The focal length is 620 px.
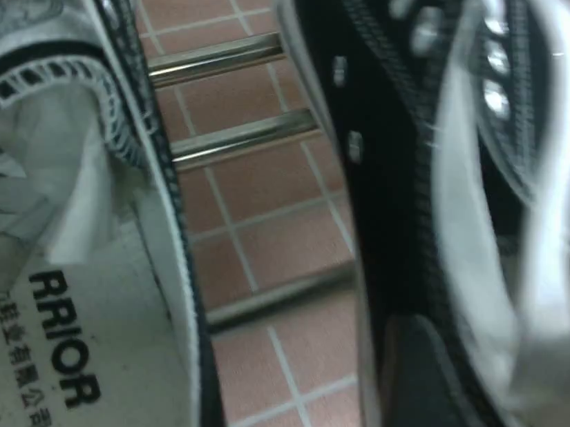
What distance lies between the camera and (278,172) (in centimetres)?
30.2

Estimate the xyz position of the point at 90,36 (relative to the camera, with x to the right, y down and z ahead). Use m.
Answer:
(-0.038, -0.035, 0.124)

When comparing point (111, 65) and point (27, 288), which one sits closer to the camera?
point (111, 65)

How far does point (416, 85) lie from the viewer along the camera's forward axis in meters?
0.140

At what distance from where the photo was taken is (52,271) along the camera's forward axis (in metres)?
0.165

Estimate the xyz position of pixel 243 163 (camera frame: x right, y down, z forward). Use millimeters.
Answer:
(-20, -24, 302)

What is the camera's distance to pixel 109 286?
16.5 centimetres

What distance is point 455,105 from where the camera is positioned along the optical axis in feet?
0.440

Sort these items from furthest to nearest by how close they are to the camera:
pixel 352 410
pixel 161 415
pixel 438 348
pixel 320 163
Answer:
1. pixel 320 163
2. pixel 352 410
3. pixel 161 415
4. pixel 438 348

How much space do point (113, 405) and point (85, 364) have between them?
0.013m

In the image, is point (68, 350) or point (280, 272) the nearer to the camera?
point (68, 350)

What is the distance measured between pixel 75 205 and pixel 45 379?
0.049 metres

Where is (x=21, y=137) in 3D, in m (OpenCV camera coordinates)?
(-0.057, -0.016, 0.134)

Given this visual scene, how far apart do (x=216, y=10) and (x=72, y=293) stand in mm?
228

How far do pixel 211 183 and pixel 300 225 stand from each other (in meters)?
0.046

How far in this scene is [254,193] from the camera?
0.295 meters

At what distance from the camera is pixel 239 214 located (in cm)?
28.9

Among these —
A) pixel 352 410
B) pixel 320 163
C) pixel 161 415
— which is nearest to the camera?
pixel 161 415

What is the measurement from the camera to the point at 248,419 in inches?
9.67

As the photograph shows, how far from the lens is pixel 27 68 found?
122mm

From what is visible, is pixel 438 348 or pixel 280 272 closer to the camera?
pixel 438 348

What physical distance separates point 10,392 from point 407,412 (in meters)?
0.107

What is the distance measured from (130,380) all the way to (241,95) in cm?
19.5
